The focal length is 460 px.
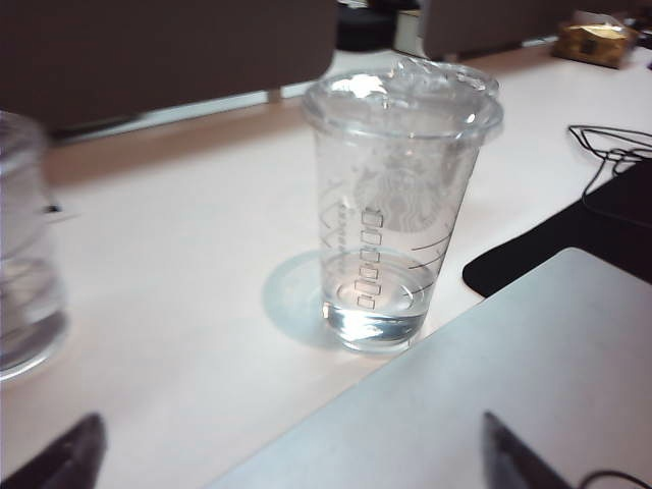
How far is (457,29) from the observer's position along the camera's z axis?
2.750 ft

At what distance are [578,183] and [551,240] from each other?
0.143 metres

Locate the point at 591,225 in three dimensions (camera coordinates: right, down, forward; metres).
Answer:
(0.226, -0.018, 0.410)

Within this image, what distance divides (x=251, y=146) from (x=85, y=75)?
18.0cm

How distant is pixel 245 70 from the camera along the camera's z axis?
0.594m

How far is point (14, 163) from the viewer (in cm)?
20.3

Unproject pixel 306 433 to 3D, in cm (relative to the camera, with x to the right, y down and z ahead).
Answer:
(-1.3, 8.5, 21.0)

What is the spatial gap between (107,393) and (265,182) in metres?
0.260

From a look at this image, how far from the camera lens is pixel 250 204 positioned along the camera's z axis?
0.424m

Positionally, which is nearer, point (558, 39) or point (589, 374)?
point (589, 374)

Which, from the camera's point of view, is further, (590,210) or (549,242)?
(590,210)

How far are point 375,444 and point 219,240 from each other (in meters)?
0.221

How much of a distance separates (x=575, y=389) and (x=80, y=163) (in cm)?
47.7

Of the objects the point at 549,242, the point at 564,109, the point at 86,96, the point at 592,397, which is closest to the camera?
the point at 592,397

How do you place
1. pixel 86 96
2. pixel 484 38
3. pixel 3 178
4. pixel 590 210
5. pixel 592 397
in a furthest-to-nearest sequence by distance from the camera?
pixel 484 38
pixel 86 96
pixel 590 210
pixel 592 397
pixel 3 178

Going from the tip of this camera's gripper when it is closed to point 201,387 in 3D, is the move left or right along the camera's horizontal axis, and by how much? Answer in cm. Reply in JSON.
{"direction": "left", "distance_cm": 6.4}

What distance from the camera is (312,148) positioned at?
54.0cm

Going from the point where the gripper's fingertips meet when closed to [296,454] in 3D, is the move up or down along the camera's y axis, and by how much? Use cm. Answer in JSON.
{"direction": "down", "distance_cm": 5.3}

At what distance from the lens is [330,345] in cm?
28.5

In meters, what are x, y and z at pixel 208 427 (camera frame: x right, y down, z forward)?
(-0.064, 0.092, 0.235)

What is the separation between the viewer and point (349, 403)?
224 millimetres

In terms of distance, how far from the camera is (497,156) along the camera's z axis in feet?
1.781

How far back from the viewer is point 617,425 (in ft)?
0.725

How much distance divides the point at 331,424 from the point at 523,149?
0.465 meters

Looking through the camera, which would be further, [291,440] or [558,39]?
[558,39]

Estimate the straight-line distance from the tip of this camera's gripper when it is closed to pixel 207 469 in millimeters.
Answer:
148

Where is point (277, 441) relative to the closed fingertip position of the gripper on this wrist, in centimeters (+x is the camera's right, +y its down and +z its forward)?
(-1.6, 4.9, 11.1)
